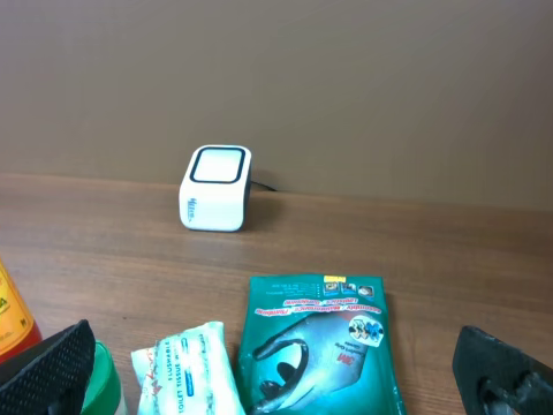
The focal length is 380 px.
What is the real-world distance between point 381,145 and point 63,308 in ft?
1.566

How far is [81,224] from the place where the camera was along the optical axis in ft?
1.765

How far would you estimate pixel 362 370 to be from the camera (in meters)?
0.286

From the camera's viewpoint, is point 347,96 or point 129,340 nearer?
point 129,340

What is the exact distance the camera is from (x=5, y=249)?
476 millimetres

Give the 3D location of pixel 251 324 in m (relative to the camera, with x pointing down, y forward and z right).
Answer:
(0.105, 0.334, -0.022)

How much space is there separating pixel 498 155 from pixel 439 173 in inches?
3.39

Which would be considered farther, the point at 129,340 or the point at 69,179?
the point at 69,179

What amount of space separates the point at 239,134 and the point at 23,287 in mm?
366

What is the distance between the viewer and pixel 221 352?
0.283m

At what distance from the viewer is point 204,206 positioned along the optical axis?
0.504 m

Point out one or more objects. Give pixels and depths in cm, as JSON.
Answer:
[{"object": "scanner", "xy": [217, 187], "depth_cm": 50.6}]

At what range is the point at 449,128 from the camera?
1.826 ft

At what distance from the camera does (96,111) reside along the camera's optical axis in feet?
2.093

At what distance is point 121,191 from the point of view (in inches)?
25.26

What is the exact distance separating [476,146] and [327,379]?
444 mm

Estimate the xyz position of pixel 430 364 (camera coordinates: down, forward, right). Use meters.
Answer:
(0.134, 0.317, 0.131)

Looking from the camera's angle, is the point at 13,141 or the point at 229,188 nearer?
the point at 229,188
